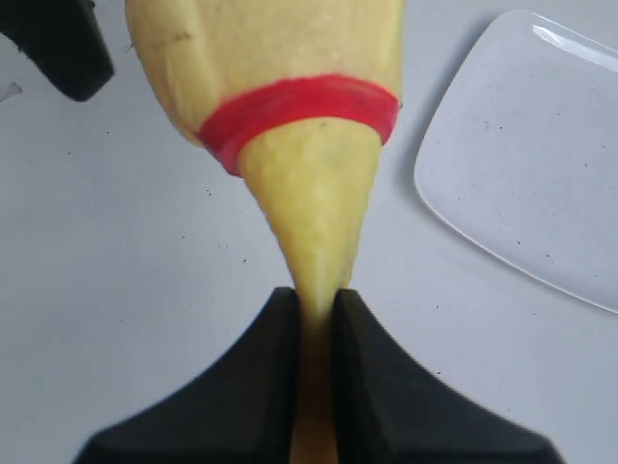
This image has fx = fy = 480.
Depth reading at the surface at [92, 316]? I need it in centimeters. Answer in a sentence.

I'd estimate 35.7 cm.

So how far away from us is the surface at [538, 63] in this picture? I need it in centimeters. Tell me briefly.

Approximately 43.5 cm.

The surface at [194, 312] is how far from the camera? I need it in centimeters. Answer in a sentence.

Its depth is about 35.9 cm.

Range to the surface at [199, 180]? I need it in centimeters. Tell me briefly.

Somewhere near 39.4 cm.

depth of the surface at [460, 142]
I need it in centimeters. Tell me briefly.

Depth: 40.8 cm.

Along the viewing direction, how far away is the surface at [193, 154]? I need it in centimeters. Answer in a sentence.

It's about 40.1 cm away.

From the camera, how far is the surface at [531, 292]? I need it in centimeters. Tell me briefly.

About 37.0 cm from the camera.

